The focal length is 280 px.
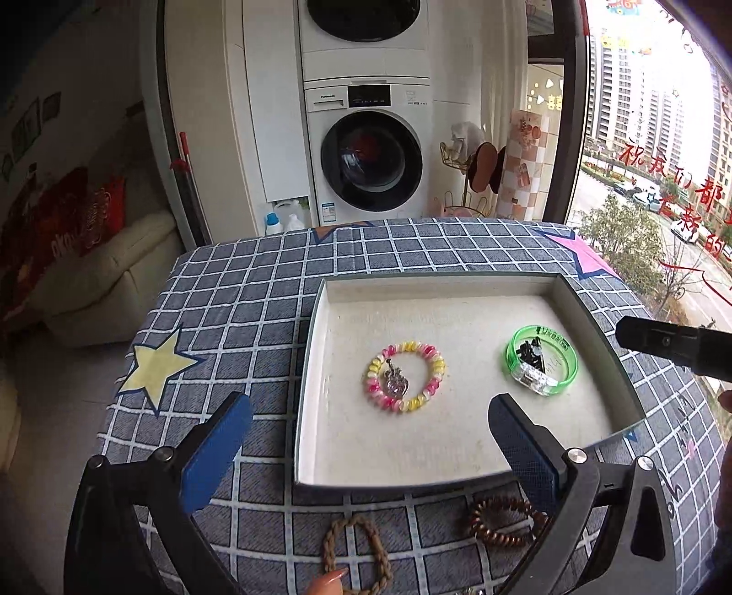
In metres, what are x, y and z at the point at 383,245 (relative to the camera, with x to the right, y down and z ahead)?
(0.021, -0.100, 0.408)

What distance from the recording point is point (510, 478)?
6.47 inches

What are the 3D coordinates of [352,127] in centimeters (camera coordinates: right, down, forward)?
(-7.5, -81.7, 104.8)

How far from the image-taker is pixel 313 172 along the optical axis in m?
1.249

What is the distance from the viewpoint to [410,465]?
18.0 cm

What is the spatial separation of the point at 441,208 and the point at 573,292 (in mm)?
1291

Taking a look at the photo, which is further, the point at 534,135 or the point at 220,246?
the point at 534,135

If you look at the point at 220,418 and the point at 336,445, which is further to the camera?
the point at 336,445

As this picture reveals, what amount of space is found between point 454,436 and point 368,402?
2.91 inches

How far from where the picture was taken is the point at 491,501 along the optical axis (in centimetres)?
15.1

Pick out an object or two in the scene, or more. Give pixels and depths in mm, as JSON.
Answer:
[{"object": "tray", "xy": [320, 347], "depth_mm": 259}, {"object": "checked cloth", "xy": [238, 293], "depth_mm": 341}]

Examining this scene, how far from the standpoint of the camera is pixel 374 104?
102.9 centimetres

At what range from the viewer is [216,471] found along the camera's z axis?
0.236ft

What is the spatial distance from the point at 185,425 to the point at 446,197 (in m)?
1.508

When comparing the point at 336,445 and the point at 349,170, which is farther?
the point at 349,170

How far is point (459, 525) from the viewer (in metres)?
0.144

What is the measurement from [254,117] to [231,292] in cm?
116.7

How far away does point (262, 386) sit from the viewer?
23.8cm
